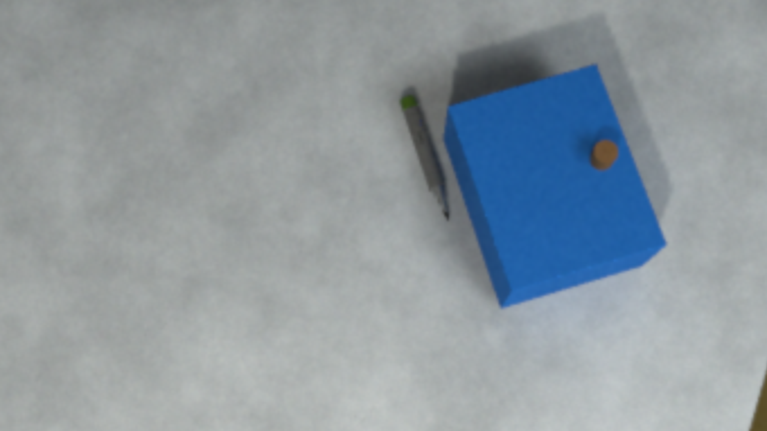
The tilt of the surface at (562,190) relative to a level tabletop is 0 deg.
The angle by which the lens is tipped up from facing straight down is 16 deg.
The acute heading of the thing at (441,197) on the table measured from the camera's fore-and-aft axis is 15 deg.
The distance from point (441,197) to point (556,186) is 9 cm.
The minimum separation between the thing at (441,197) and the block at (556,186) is 1 cm.
